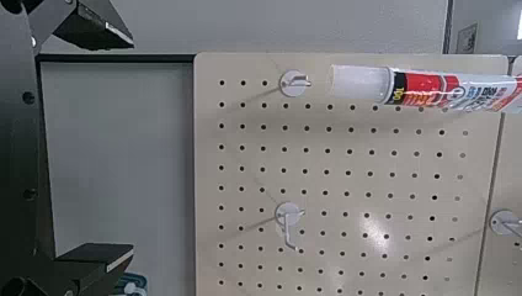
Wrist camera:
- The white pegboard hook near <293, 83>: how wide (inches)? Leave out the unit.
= 1.5
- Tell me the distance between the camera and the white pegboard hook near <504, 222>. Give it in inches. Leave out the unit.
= 13.6
